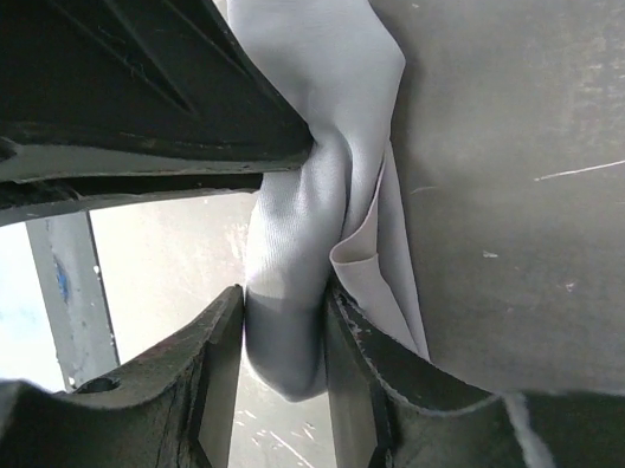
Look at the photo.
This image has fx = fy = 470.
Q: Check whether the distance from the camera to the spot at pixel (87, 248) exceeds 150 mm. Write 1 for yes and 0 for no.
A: 1
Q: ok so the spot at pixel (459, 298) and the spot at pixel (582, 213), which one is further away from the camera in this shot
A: the spot at pixel (459, 298)
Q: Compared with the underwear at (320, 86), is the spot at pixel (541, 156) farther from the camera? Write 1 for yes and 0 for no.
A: 0
